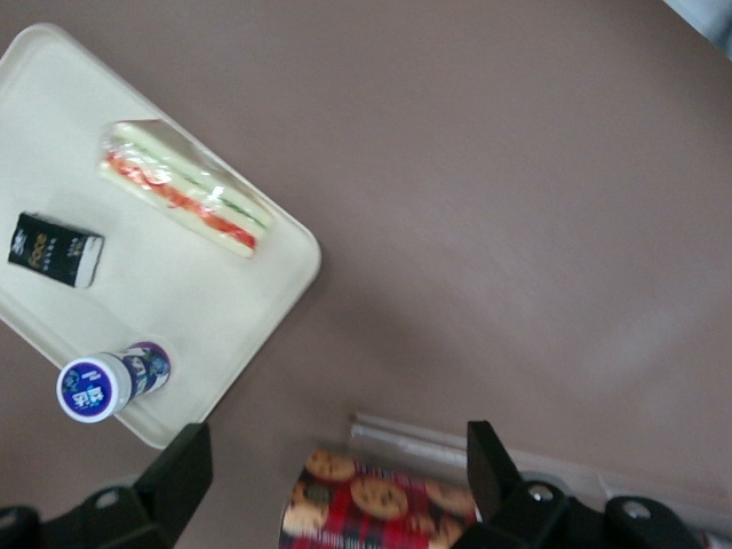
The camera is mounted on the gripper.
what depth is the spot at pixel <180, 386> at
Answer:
43.7 cm.
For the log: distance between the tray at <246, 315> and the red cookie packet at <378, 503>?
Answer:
20.7 cm.
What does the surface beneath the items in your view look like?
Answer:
Plain, smooth, brownish-grey surface
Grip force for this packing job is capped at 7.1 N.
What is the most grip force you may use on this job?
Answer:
7.1 N
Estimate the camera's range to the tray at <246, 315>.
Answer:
42.8 cm.
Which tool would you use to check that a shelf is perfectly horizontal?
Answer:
A spirit level
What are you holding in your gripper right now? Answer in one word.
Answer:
Nothing
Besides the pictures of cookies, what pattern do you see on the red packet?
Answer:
Black and red plaid
